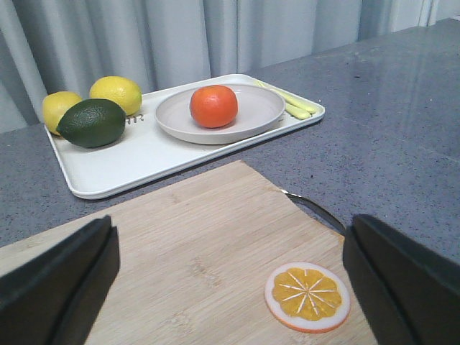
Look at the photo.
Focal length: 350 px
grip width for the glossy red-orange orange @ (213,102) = 6.8 cm.
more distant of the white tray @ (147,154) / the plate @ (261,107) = The plate.
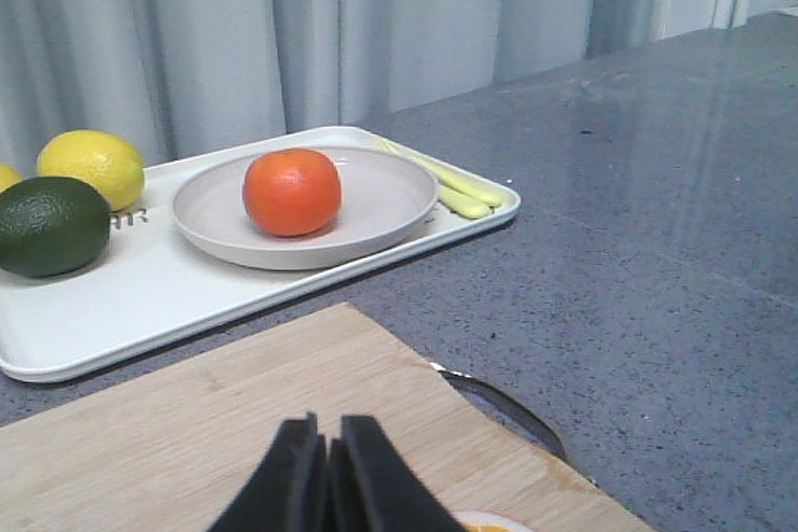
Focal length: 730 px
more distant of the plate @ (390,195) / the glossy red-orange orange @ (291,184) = The plate.
